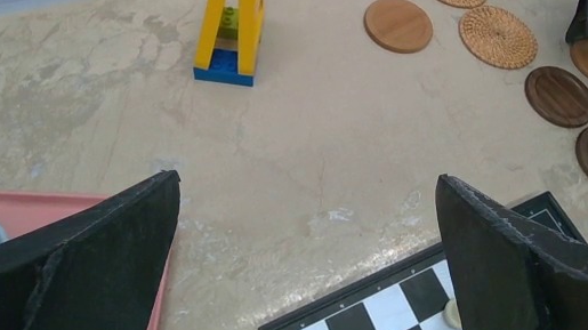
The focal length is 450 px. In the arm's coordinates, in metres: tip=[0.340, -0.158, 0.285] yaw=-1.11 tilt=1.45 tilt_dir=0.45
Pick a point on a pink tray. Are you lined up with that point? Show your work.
Pink tray: pixel (21, 211)
Going straight down, the gripper lands at: (277, 320)
Offset right in the image ≈ -0.226 m
Offset up in the image ≈ 0.082 m
Image right, in the arm's axes = (cos(yaw), sin(yaw)) = (cos(-1.11), sin(-1.11)) = (0.445, -0.896)
Image up, in the arm's axes = (-sin(yaw), cos(yaw)) = (0.896, 0.445)
Move = offset right × image right + offset up × image up = -0.226 × (0.445, -0.896) + 0.082 × (0.896, 0.445) = (-0.027, 0.239) m
New position = tip + move = (0.340, -0.158) + (-0.027, 0.239) = (0.313, 0.081) m
Length of the move = √((-0.027)² + 0.239²) = 0.241 m
Lined up (within 0.02 m)? 0.241 ≥ 0.02, so no
